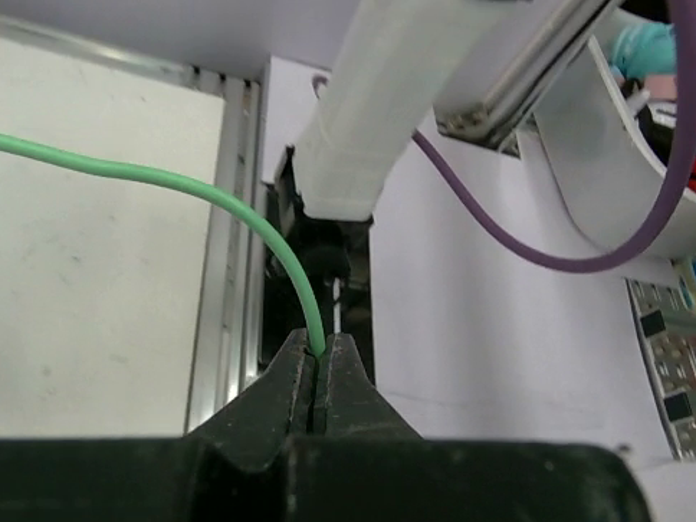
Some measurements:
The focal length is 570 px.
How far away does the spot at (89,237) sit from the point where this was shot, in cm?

48.7 centimetres.

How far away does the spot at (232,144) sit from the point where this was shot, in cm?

60.7 centimetres.

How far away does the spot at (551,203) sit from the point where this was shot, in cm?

75.9 centimetres.

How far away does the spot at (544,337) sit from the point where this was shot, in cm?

64.5 centimetres.

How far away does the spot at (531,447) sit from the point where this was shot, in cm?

3.4 centimetres.

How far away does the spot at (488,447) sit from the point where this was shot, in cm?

3.4 centimetres.

